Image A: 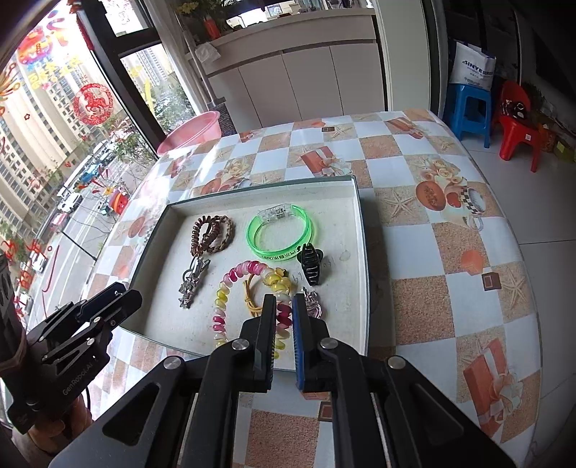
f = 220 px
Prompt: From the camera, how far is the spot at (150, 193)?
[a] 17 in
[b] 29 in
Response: a

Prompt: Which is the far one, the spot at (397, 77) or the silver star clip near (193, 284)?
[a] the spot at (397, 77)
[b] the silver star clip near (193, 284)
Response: a

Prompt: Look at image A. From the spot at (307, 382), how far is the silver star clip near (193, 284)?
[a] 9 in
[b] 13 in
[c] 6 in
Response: a

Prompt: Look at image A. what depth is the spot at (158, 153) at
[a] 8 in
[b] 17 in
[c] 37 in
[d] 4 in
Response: c

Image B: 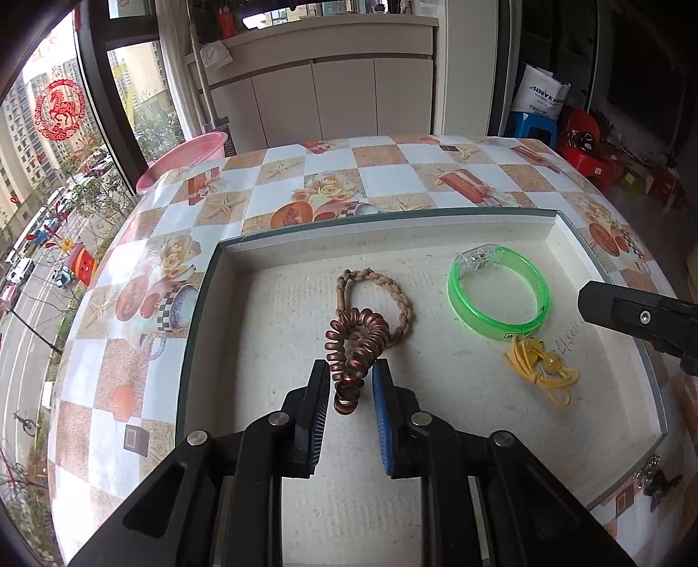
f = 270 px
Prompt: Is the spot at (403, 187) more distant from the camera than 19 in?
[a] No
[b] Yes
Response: a

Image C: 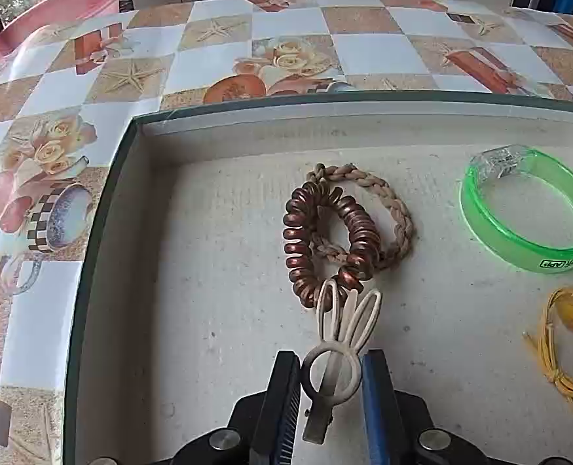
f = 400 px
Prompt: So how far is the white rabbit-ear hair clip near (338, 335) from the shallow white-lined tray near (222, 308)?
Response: 2 in

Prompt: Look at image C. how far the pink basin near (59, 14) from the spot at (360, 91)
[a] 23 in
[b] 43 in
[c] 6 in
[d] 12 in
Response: b

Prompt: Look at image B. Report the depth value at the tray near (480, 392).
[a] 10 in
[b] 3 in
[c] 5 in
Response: c

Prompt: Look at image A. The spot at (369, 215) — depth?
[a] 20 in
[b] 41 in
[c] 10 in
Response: c

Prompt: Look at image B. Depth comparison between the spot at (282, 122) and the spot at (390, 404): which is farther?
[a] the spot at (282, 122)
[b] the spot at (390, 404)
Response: a

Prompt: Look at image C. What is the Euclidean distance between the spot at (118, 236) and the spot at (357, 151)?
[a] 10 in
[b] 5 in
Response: b

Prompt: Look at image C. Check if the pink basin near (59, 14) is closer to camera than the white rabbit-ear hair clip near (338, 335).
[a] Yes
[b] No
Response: b

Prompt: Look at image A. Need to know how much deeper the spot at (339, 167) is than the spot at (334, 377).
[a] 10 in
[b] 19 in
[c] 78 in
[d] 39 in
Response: a

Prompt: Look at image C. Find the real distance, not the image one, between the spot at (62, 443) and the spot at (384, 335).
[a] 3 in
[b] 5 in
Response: b

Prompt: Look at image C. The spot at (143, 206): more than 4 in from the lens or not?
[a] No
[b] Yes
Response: b

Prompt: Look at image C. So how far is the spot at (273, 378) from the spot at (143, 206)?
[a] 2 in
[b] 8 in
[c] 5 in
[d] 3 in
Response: c

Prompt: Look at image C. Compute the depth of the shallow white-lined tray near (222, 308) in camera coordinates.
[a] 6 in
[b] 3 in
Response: a

